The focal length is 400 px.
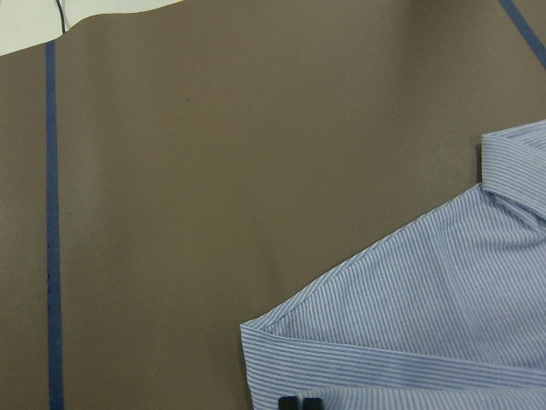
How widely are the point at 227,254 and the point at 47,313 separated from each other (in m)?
0.132

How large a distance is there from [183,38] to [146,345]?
0.857ft

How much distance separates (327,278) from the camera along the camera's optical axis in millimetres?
259

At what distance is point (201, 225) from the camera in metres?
0.286

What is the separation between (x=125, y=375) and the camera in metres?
0.254

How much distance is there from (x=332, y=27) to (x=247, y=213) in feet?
0.593

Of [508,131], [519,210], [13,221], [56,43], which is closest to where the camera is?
[519,210]

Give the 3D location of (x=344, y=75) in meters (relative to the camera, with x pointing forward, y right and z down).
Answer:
(0.320, 0.057, -0.106)

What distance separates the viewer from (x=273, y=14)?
0.354m

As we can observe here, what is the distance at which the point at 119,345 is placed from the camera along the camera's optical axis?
0.857 ft

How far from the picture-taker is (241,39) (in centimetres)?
34.8

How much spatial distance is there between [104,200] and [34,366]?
12.3 centimetres

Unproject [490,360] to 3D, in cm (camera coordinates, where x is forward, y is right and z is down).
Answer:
(22.8, 12.5, 8.8)

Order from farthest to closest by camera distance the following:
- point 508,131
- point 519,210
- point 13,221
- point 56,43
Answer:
1. point 56,43
2. point 13,221
3. point 508,131
4. point 519,210

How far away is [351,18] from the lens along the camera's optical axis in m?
0.341

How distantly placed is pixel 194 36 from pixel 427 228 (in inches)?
10.18

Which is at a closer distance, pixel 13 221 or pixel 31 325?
pixel 31 325

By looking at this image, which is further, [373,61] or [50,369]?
[373,61]

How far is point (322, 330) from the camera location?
0.811ft

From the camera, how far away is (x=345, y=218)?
0.898 ft

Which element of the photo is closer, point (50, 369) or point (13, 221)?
point (50, 369)

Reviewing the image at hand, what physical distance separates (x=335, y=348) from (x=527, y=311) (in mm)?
117

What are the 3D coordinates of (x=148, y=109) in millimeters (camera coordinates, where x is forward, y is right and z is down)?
(332, -105, -82)
